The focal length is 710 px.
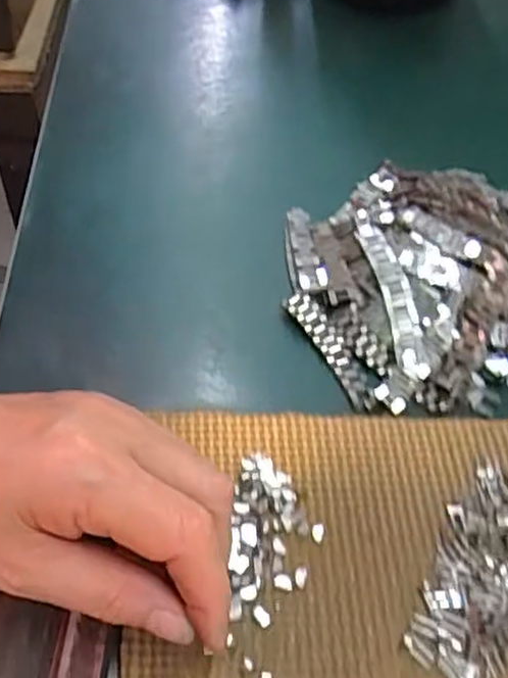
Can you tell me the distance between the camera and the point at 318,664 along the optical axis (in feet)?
0.89

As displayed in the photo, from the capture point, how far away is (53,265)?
0.37 meters

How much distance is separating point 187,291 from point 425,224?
12.7 cm

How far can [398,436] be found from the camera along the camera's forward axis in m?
0.33

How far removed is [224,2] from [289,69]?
0.10 m

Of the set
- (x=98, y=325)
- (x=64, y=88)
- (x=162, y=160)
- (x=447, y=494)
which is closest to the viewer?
(x=447, y=494)

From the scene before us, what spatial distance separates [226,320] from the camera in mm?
364

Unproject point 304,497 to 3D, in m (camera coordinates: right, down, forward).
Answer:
(0.019, 0.065, 0.306)

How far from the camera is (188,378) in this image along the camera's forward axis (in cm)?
34.2

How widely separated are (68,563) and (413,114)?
0.37 metres

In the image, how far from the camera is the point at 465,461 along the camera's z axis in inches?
12.79

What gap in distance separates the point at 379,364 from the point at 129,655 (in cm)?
17.4

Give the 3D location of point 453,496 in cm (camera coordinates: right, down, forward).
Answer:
(8.1, 6.5, 31.5)

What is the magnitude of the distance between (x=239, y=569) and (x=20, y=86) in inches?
14.67

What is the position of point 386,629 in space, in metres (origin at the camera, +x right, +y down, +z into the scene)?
(0.047, 0.107, 0.280)

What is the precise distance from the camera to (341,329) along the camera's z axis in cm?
36.1

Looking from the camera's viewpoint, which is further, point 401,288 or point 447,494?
point 401,288

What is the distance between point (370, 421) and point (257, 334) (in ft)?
0.23

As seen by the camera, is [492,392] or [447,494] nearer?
[447,494]

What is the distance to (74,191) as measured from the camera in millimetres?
407

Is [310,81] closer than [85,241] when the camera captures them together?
No

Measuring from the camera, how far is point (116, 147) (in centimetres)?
43.0

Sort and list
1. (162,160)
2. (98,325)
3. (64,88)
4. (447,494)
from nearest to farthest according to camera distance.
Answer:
(447,494)
(98,325)
(162,160)
(64,88)
